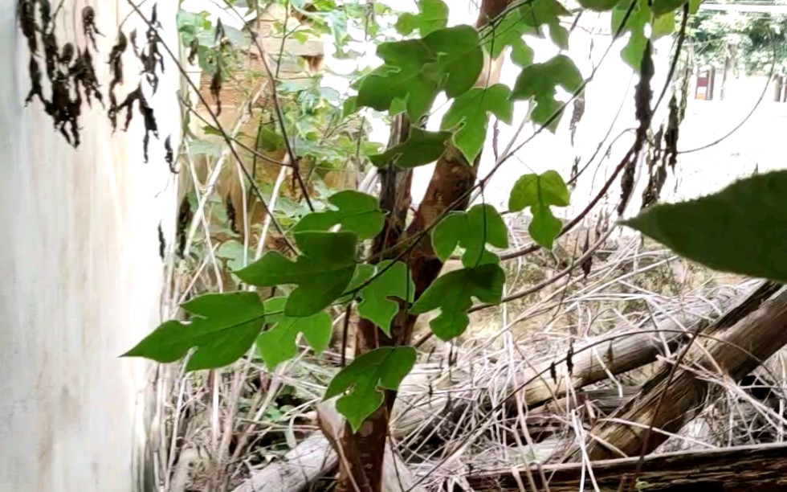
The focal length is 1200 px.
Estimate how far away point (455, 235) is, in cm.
190.6
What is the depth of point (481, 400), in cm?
371.4
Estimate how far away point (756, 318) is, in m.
3.48
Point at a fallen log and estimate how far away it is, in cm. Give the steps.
Pixel: (581, 362)
Opposite edges: (392, 430), (774, 289)
Size in the image = sqrt((774 - 392)^2 + (430 - 289)^2) = 407 px
Actual size ≈ 130.0 cm
Depth = focal length * actual size / size in the image = 1200 * 130.0 / 407 = 383.3 cm
